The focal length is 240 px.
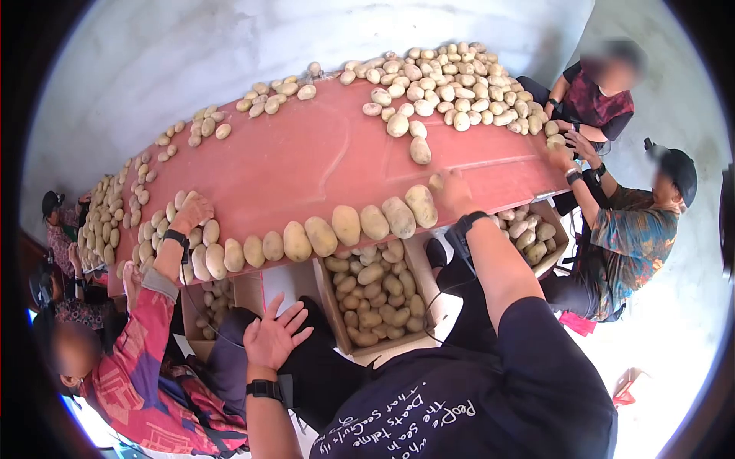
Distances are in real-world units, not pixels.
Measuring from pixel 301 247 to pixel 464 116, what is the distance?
2.064 ft

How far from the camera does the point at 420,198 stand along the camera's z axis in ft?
1.781

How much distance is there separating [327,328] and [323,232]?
417 mm

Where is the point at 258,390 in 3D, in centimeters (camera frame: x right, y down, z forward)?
(-21.4, 29.3, 29.6)

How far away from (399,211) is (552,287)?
18.46 inches

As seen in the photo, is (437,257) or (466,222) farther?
(437,257)

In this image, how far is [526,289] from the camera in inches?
11.48

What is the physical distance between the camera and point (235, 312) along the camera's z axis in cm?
49.7

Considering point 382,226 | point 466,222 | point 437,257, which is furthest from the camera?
point 437,257

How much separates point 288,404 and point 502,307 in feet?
1.297

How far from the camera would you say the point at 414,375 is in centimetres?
28.3

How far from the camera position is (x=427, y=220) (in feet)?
1.754

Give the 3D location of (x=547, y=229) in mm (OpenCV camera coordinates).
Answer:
(653, 19, 753)

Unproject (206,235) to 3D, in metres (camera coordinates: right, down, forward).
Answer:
(-0.466, 0.031, 0.509)

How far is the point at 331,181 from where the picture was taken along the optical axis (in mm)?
621

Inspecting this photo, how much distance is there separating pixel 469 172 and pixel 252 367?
0.728m

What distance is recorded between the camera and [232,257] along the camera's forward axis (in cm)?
48.5

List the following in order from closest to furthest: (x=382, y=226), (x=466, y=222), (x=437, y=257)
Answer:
(x=466, y=222), (x=382, y=226), (x=437, y=257)

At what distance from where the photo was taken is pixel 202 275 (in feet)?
1.564

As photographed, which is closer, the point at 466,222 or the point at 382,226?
the point at 466,222

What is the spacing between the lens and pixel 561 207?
86.4 cm

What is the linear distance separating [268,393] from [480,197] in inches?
26.76
